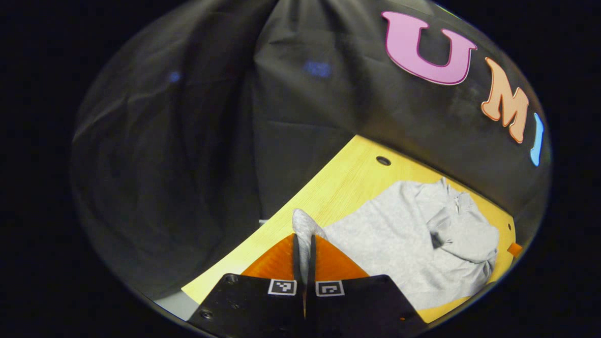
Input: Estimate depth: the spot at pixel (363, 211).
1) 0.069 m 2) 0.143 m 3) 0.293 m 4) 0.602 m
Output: 3
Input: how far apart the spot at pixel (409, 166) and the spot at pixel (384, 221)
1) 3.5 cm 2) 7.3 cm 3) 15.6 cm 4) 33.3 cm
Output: 4
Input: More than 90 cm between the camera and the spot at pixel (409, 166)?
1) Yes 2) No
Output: 2
